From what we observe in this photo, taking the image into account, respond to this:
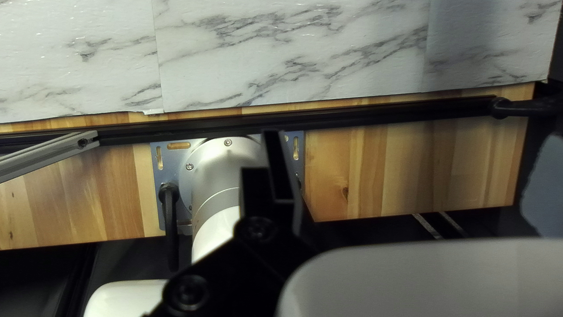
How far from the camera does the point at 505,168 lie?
639 mm

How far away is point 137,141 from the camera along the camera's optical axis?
52.0 centimetres

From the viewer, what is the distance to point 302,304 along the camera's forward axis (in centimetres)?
7.5

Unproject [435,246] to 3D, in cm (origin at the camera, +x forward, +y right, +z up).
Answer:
(8.5, 2.6, -1.5)

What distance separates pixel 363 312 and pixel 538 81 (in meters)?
0.61

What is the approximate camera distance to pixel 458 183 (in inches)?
25.06

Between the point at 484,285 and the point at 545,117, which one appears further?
the point at 545,117

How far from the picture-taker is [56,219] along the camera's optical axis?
551 millimetres

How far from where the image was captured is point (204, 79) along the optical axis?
51.3 cm

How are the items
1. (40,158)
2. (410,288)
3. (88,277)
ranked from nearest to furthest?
(410,288)
(40,158)
(88,277)

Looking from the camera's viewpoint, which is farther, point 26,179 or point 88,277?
point 88,277

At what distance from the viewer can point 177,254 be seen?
1.909 ft

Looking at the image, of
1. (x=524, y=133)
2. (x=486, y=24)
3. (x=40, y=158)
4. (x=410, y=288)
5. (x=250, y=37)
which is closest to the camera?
(x=410, y=288)

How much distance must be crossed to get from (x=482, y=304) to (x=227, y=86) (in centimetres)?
46.8

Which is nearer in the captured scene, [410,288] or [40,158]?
[410,288]

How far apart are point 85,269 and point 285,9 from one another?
2.691 ft

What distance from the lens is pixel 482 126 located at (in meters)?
0.61

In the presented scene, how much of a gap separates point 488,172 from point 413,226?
12.1cm

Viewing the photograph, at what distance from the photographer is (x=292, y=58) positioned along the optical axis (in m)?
0.52

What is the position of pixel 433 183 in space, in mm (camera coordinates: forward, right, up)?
(630, 195, -31)

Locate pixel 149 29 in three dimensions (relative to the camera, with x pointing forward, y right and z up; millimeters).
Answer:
(478, -143, 140)

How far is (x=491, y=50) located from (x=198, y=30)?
0.34 meters

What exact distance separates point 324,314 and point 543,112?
0.58 meters
